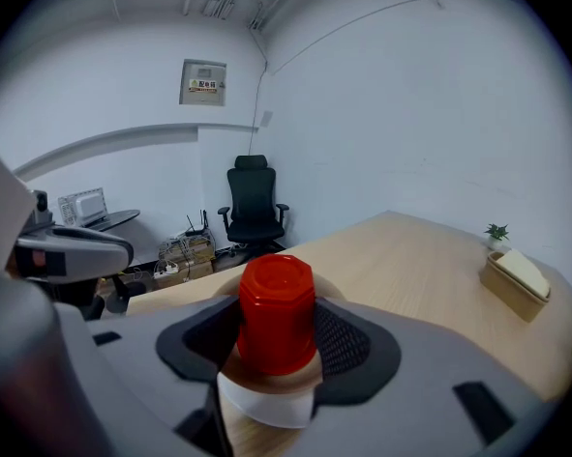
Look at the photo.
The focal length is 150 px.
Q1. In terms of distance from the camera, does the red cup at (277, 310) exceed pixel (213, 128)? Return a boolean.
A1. False

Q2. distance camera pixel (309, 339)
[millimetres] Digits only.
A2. 89

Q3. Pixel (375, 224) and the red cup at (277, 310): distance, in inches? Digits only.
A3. 20.5

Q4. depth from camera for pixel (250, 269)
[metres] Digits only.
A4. 0.097

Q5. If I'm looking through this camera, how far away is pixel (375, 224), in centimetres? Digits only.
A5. 48.1

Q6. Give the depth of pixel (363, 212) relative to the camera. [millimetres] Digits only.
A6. 889

